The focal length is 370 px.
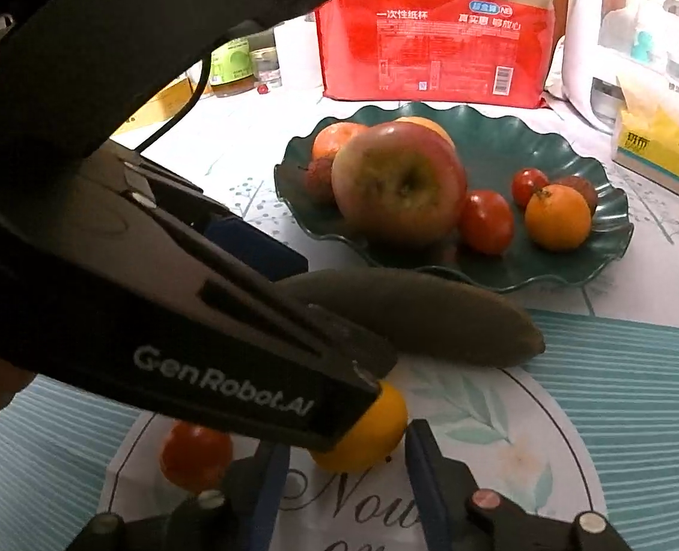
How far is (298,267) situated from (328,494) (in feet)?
0.35

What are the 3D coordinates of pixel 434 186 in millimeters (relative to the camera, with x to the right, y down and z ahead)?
(41, -40, 156)

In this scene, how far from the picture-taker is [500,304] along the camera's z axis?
135 millimetres

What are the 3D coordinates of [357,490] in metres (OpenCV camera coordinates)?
(0.006, 0.074, 0.112)

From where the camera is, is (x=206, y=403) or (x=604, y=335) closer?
(x=206, y=403)

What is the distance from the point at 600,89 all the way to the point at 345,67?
1.024ft

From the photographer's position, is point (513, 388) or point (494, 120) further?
point (494, 120)

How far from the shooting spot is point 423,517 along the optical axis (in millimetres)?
81

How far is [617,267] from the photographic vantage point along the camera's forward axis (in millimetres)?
182

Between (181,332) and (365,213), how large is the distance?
0.13 m

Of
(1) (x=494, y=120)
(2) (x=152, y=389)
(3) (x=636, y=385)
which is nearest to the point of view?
(2) (x=152, y=389)

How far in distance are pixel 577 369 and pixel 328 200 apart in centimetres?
16.1

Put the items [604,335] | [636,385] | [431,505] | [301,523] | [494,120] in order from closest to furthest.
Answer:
[431,505]
[301,523]
[636,385]
[604,335]
[494,120]

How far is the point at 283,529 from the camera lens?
102mm

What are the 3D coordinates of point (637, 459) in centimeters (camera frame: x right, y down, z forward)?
(12.6, 7.0, 10.1)

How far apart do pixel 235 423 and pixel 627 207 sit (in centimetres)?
25.6

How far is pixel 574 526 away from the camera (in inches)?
2.23

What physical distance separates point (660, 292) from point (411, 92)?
345 mm

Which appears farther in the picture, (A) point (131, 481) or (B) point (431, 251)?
(B) point (431, 251)

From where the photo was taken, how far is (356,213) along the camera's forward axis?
167mm

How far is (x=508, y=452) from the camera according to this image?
0.12m

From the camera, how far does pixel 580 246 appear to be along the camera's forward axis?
179 mm

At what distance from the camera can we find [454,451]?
11.8cm
